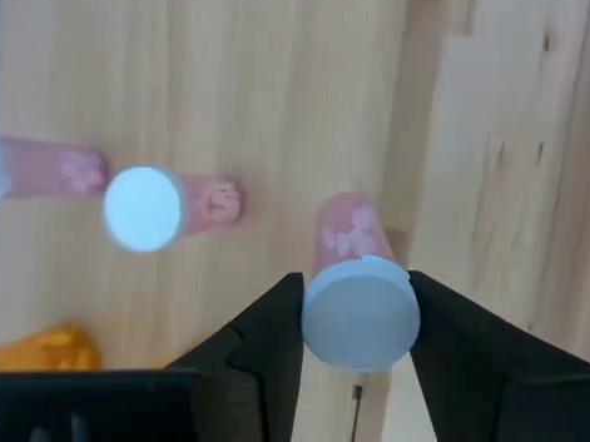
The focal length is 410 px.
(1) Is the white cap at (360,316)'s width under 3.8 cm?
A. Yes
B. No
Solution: A. Yes
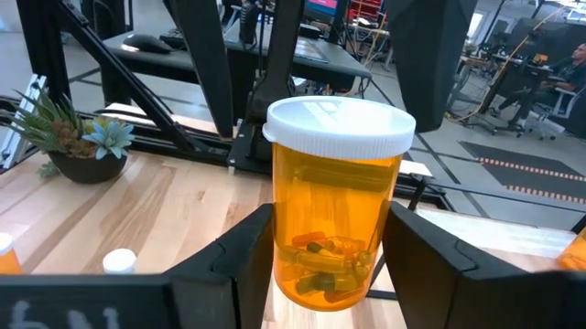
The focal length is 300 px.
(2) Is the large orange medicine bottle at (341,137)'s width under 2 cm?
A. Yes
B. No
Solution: B. No
